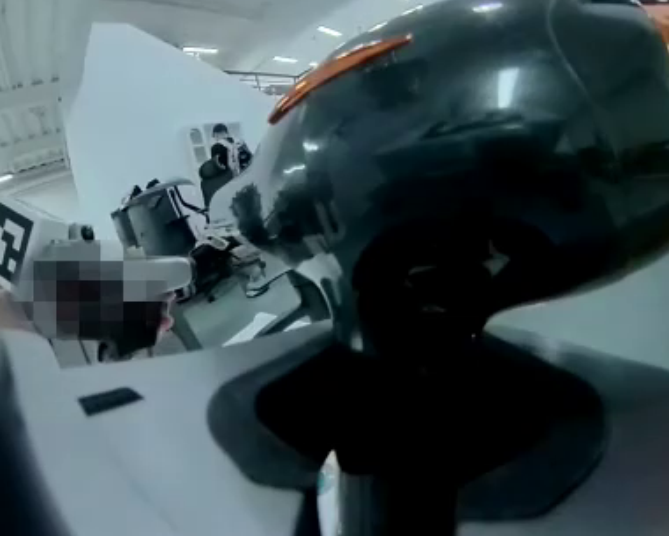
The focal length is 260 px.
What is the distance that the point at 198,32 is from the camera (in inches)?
216.82

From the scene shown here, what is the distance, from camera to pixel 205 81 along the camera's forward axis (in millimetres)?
3599

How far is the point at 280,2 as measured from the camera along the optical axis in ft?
16.04

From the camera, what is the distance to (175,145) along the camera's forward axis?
10.886ft

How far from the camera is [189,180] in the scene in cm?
257.7

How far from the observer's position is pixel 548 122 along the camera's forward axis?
0.06m

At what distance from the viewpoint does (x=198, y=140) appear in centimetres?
357.1

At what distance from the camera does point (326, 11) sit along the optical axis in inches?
204.94
